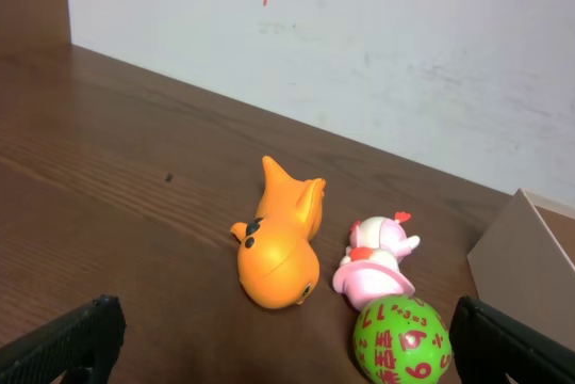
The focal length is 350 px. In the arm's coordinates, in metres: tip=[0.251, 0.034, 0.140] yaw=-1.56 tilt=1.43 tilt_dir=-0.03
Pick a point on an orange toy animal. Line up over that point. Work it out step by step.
Orange toy animal: pixel (277, 257)
Where the gripper would land: below the picture
Error right in the picture ≈ 0.023 m
Error up in the picture ≈ 0.122 m
Picture right, in the arm's axes = (cos(yaw), sin(yaw)) = (cos(-1.56), sin(-1.56)) = (0.011, -1.000)
Picture up, in the arm's axes = (-sin(yaw), cos(yaw)) = (1.000, 0.011)
Move = error right × picture right + error up × picture up = 0.023 × (0.011, -1.000) + 0.122 × (1.000, 0.011) = (0.122, -0.022) m
Target = tip + move = (0.251, 0.034) + (0.122, -0.022) = (0.373, 0.012) m
Length of the move = √(0.122² + (-0.022)²) = 0.124 m
Lined up to begin with (within 0.02 m)? 0.124 ≥ 0.02, so no
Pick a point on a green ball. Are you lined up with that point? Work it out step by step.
Green ball: pixel (400, 337)
Where the gripper would land: below the picture
Error right in the picture ≈ 0.106 m
Error up in the picture ≈ 0.071 m
Picture right, in the arm's axes = (cos(yaw), sin(yaw)) = (cos(-1.56), sin(-1.56)) = (0.011, -1.000)
Picture up, in the arm's axes = (-sin(yaw), cos(yaw)) = (1.000, 0.011)
Move = error right × picture right + error up × picture up = 0.106 × (0.011, -1.000) + 0.071 × (1.000, 0.011) = (0.072, -0.105) m
Target = tip + move = (0.251, 0.034) + (0.072, -0.105) = (0.323, -0.071) m
Length of the move = √(0.072² + (-0.105)²) = 0.127 m
Lined up (within 0.02 m)? 0.127 ≥ 0.02, so no
